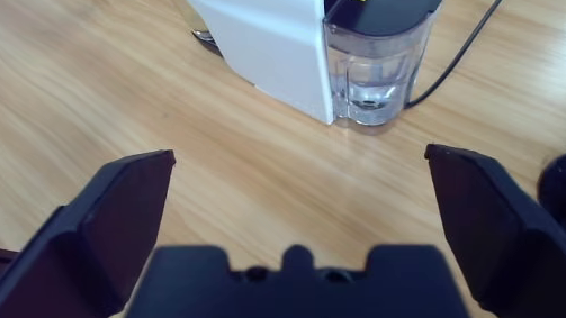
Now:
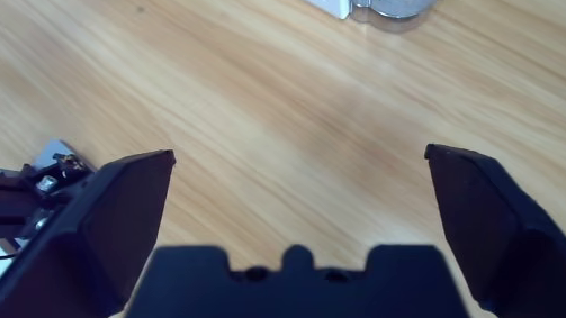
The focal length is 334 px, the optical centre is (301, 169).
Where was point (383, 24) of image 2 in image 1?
[360, 129]
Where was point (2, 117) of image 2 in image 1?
[34, 202]
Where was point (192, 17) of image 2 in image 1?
[208, 122]
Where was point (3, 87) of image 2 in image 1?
[39, 176]
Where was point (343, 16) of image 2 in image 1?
[329, 122]
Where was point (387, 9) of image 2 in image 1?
[362, 119]
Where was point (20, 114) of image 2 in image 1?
[51, 199]
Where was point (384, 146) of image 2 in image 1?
[366, 226]
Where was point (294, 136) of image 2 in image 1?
[290, 218]
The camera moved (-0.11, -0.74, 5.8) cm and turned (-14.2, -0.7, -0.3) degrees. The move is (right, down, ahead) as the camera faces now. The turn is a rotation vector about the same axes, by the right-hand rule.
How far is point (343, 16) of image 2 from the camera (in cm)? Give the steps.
Match in image 1: (329, 122)
Lens distortion: small
Corrected for the turn = (329, 122) rotated by (14.2, 0.7, 0.3) degrees = (336, 33)
Parallax in y = 33 − 16 = 17 px
Pixels from centre = 33 − 169 = -136 px
Depth = (focal length × move down − pixels from centre × move ahead) ÷ parallax = (334 × (-0.74) − (-136) × 5.8) ÷ 17 = (-247.16 − (-788.8)) ÷ 17 = 541.64 ÷ 17 = 31.9 cm
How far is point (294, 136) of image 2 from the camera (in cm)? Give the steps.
Match in image 1: (290, 218)
Lens distortion: small
Corrected for the turn = (290, 218) rotated by (14.2, 0.7, 0.3) degrees = (294, 135)
Parallax in y = 135 − 136 = -1 px, too small to triangulate
Depth by eye ≈ 32.3 cm
